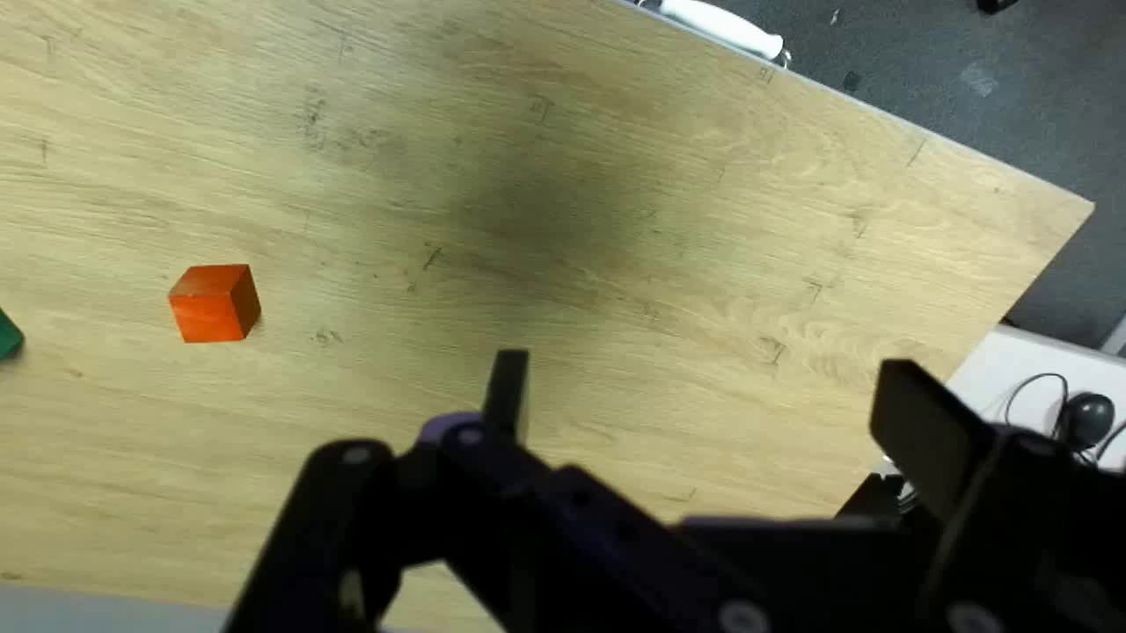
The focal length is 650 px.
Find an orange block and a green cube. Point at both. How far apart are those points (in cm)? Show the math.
Orange block: at (213, 295), depth ≈ 41.5 cm
Green cube: at (10, 332), depth ≈ 44.4 cm
Offset in the image plane ≈ 15.7 cm
Depth offset = 44.4 − 41.5 = 2.9 cm
Straight-line distance = √(offset in the image plane² + depth offset²) = √(15.7² + 2.9²) = 16.0 cm
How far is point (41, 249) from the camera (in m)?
0.42
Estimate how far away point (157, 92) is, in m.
0.38
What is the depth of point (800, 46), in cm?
125.1
